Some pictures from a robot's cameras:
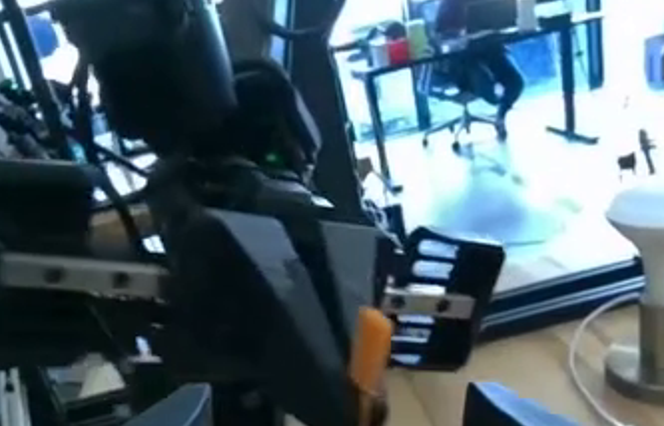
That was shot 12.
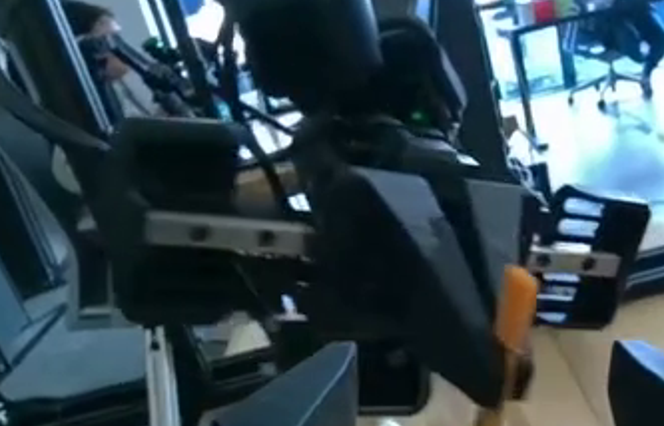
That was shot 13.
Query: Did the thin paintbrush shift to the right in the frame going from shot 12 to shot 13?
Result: yes
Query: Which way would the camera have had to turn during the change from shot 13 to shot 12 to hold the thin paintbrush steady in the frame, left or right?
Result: left
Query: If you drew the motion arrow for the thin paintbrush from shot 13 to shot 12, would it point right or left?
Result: left
